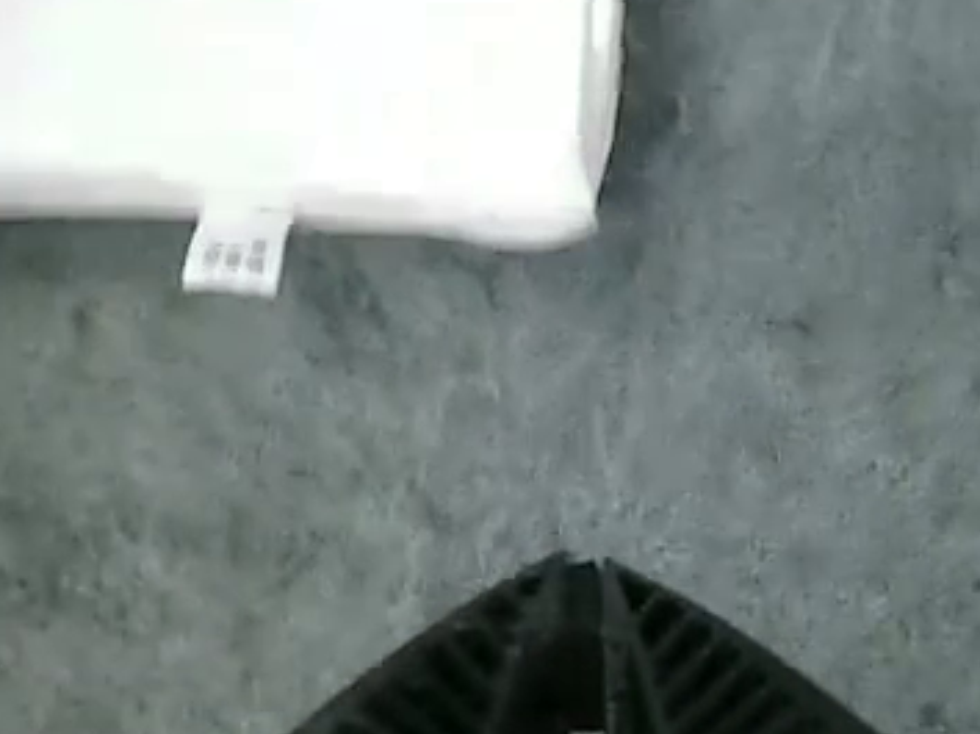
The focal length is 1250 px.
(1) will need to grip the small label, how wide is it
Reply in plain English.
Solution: I'd estimate 1.6 centimetres.
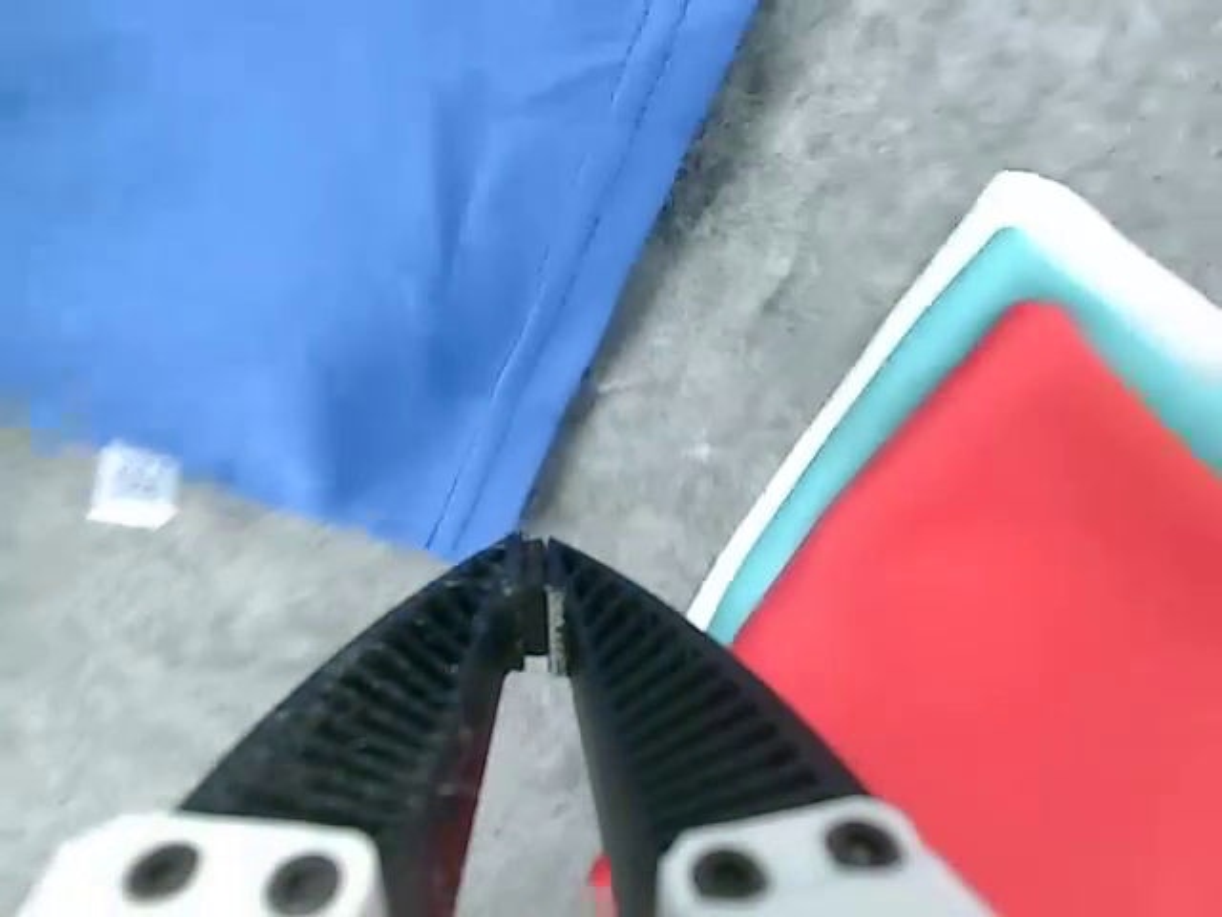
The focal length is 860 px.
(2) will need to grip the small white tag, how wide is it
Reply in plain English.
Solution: I'd estimate 2.0 centimetres.
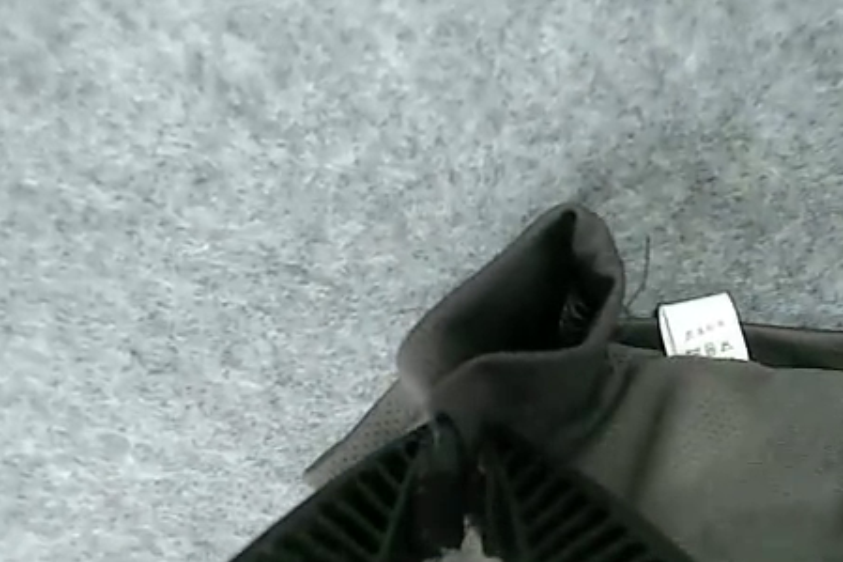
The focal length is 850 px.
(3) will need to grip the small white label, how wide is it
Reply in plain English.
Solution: I'd estimate 1.1 centimetres.
